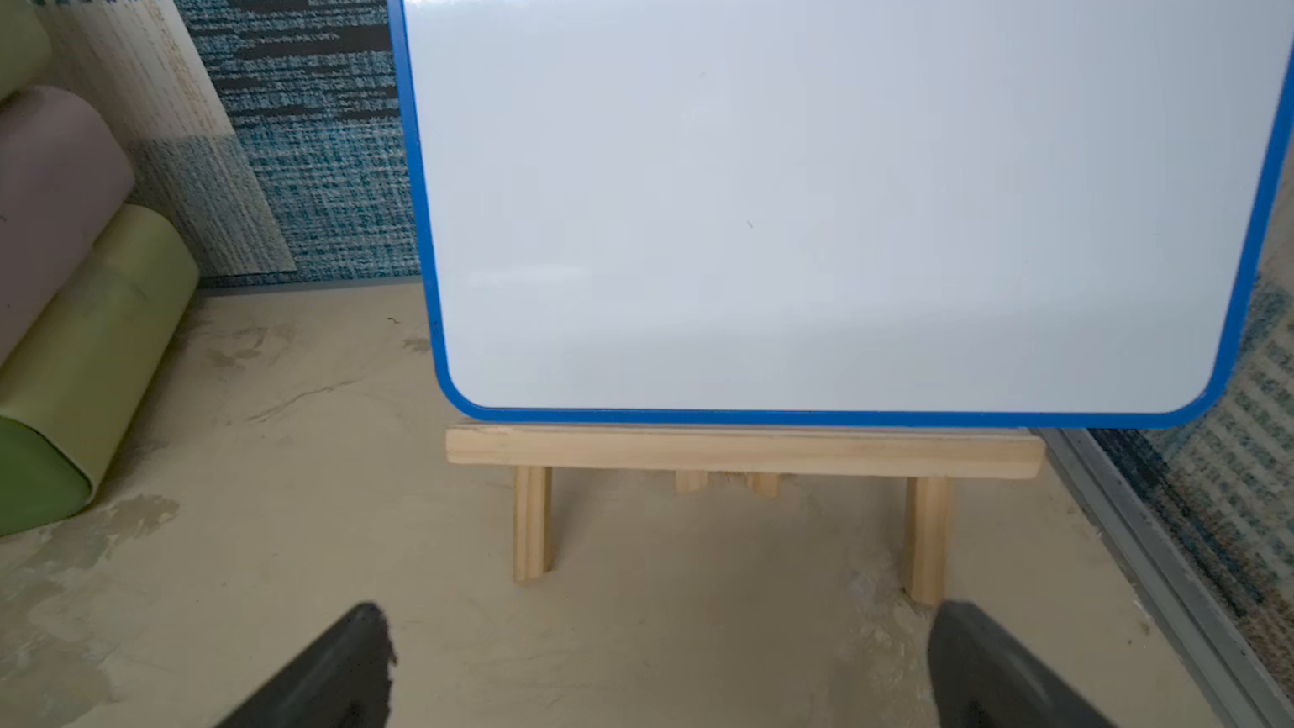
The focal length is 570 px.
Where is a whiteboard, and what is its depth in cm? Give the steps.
Location: (826, 166)
Opposite edges: (403, 121), (1292, 121)
Size in pixels = 1292 - 403 = 889 px
Physical size ~ 29.9 cm
Depth = focal length * physical size / size in pixels = 570 * 29.9 / 889 = 19.2 cm
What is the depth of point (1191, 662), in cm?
23.7
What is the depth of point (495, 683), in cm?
23.9
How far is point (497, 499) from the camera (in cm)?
30.5
